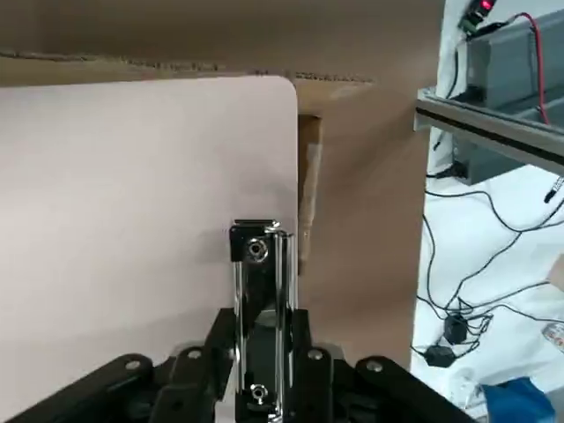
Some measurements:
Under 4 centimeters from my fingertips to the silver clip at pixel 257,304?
yes
